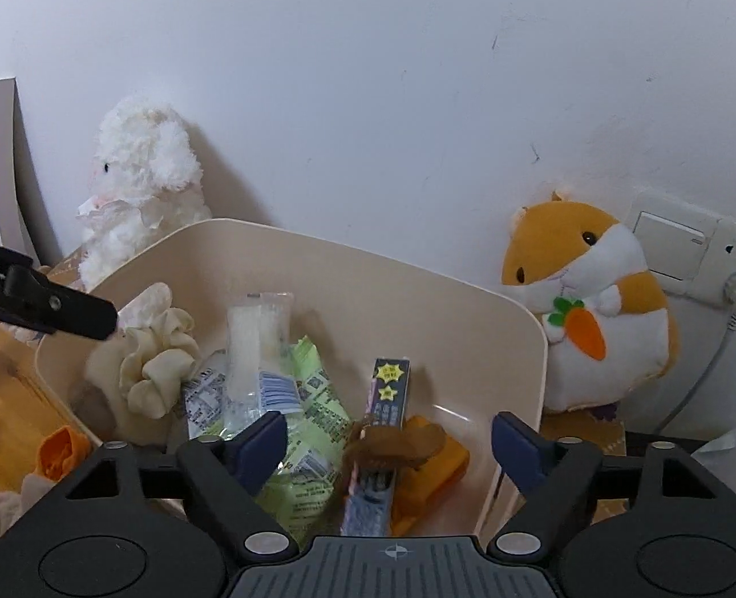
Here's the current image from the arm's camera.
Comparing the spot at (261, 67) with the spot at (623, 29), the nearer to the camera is the spot at (623, 29).
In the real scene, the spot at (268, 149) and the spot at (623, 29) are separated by 327 mm, point to point.
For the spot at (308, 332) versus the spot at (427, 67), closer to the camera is the spot at (427, 67).
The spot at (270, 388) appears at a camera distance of 239 mm.
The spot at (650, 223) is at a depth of 301 mm.
